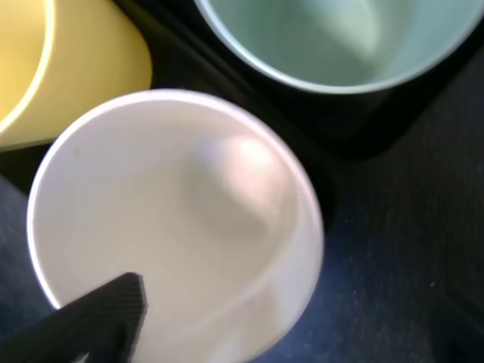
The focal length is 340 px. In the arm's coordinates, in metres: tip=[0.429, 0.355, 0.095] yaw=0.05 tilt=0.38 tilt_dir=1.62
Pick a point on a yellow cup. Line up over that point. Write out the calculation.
Yellow cup: pixel (54, 54)
Spot straight below the gripper: (288, 224)
Gap right in the picture ≈ -0.055 m
Gap up in the picture ≈ 0.061 m
Picture right, in the arm's axes = (cos(yaw), sin(yaw)) = (cos(0.05), sin(0.05)) = (0.999, 0.050)
Picture up, in the arm's axes = (-sin(yaw), cos(yaw)) = (-0.050, 0.999)
Move = gap right × picture right + gap up × picture up = -0.055 × (0.999, 0.050) + 0.061 × (-0.050, 0.999) = (-0.058, 0.058) m
Goal = tip + move = (0.429, 0.355) + (-0.058, 0.058) = (0.371, 0.413) m
Length of the move = √((-0.058)² + 0.058²) = 0.082 m
Already lined up (within 0.02 m)? 0.082 ≥ 0.02, so no
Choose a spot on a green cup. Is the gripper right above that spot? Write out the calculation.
Green cup: pixel (334, 41)
Spot straight below the gripper: (288, 224)
Gap right in the picture ≈ 0.019 m
Gap up in the picture ≈ 0.087 m
Picture right, in the arm's axes = (cos(yaw), sin(yaw)) = (cos(0.05), sin(0.05)) = (0.999, 0.050)
Picture up, in the arm's axes = (-sin(yaw), cos(yaw)) = (-0.050, 0.999)
Move = gap right × picture right + gap up × picture up = 0.019 × (0.999, 0.050) + 0.087 × (-0.050, 0.999) = (0.015, 0.088) m
Goal = tip + move = (0.429, 0.355) + (0.015, 0.088) = (0.444, 0.443) m
Length of the move = √(0.015² + 0.088²) = 0.089 m
Lined up (within 0.02 m)? 0.089 ≥ 0.02, so no
